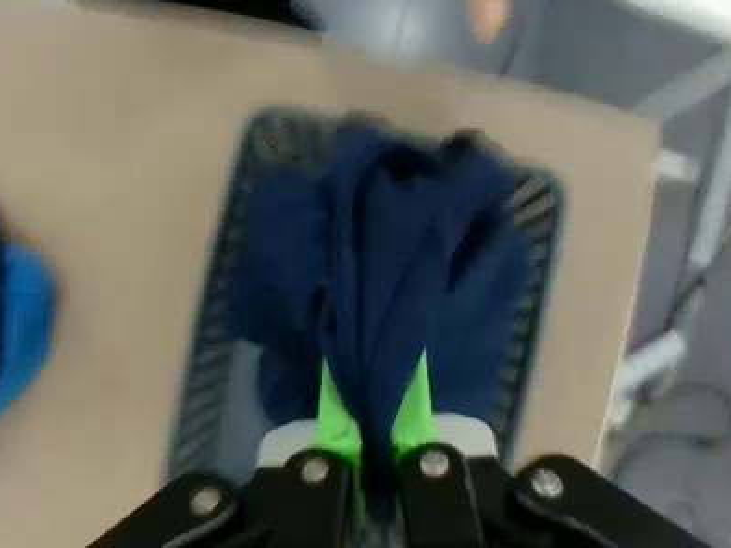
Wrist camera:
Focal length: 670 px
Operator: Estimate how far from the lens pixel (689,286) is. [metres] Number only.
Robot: 1.406
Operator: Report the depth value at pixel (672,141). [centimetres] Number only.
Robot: 143.5
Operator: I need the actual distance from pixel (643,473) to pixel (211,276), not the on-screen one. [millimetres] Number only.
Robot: 1268
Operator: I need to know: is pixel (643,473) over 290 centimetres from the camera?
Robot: no
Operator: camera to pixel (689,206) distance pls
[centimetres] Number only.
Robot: 142.1
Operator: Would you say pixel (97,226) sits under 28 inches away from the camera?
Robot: yes
